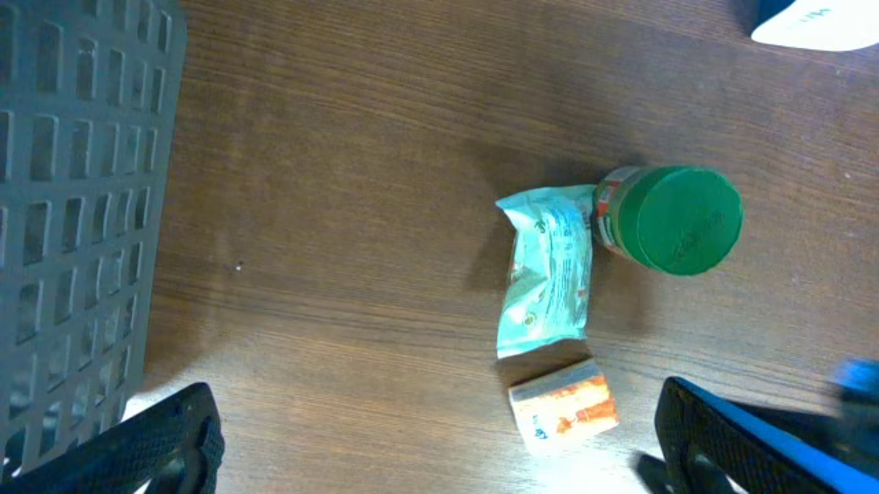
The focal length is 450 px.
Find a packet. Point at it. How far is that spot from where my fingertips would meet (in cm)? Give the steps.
Where the fingertips would meet: at (437, 405), depth ≈ 9.5 cm
Packet: at (547, 212), depth ≈ 29.7 cm
Forward = object depth - fingertip depth = 29.7 - 9.5 = 20.2 cm
Right of the fingertips ≈ 7.1 cm
Down from the fingertips ≈ -5.8 cm
Total distance = sqrt(forward^2 + right^2 + down^2) = sqrt(20.2^2 + 7.1^2 + (-5.8)^2) = 22.2 cm
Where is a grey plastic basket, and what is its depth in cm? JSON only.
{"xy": [89, 50], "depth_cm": 21.3}
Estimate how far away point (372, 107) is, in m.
0.326
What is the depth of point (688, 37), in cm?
32.8
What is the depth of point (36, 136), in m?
0.189
